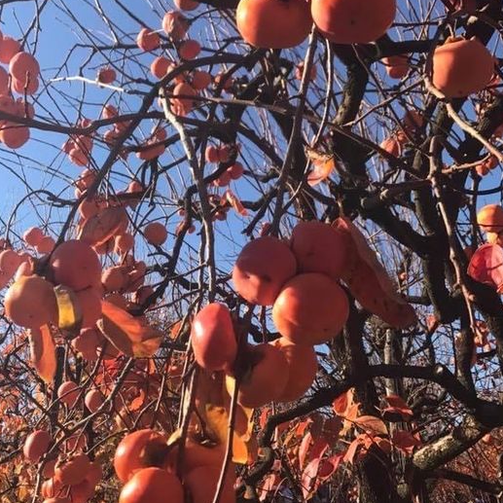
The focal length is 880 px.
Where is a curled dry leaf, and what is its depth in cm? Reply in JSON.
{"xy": [372, 279], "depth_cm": 79.6}
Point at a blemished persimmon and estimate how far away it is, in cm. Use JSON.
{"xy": [354, 1], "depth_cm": 73.5}
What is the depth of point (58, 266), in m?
0.79
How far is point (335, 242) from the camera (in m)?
0.76
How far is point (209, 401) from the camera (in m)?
0.78
